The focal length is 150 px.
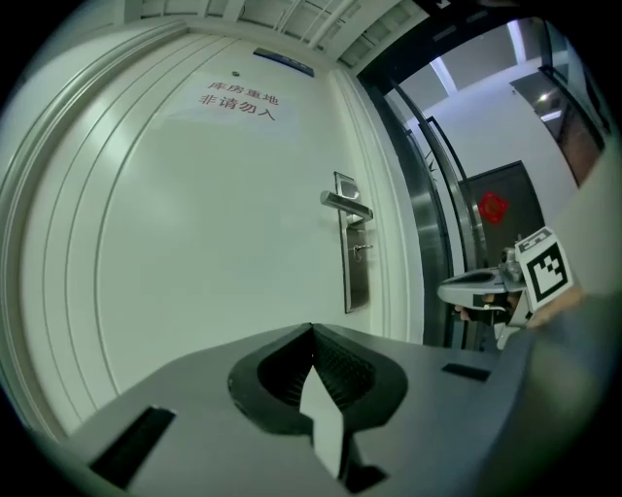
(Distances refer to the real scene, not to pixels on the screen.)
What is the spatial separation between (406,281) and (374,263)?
113 mm

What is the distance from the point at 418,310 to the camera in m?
0.414

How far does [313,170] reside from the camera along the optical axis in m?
0.313

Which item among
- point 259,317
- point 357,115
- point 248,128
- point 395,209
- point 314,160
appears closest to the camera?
point 259,317

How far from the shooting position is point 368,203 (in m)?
0.370

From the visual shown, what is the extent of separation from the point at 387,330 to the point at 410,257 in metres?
0.245

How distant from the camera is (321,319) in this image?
258 millimetres

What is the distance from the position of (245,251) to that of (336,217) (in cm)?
20.6

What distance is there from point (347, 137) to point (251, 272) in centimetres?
51.8

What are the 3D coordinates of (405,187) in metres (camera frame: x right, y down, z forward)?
(0.390, -0.257, 0.530)

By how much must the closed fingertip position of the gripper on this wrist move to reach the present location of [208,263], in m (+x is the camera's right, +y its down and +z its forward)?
(-0.156, -0.033, 0.072)

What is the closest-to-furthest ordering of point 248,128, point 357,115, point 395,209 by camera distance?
point 248,128 → point 395,209 → point 357,115

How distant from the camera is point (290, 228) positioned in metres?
0.259

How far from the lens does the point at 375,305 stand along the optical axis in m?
0.327

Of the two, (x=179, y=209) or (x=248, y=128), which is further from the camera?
(x=248, y=128)

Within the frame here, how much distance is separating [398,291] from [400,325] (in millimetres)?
92

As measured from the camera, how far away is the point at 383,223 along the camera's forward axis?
0.362 m

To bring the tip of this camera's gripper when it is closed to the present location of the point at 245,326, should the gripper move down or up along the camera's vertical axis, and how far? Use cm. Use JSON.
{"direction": "down", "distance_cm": 6.2}

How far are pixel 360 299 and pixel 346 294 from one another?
42mm

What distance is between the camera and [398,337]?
31.5 cm

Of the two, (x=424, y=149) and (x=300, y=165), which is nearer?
(x=300, y=165)

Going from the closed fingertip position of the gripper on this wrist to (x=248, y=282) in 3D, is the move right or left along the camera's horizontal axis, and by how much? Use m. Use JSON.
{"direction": "left", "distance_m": 0.105}

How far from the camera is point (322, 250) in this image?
0.938 feet

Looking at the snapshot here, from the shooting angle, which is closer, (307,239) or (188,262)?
(188,262)

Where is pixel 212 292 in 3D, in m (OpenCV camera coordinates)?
(-0.140, 0.061, 0.177)

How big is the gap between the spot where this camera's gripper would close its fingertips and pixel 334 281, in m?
0.183

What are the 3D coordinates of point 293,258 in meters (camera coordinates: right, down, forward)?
(-0.033, 0.017, 0.252)
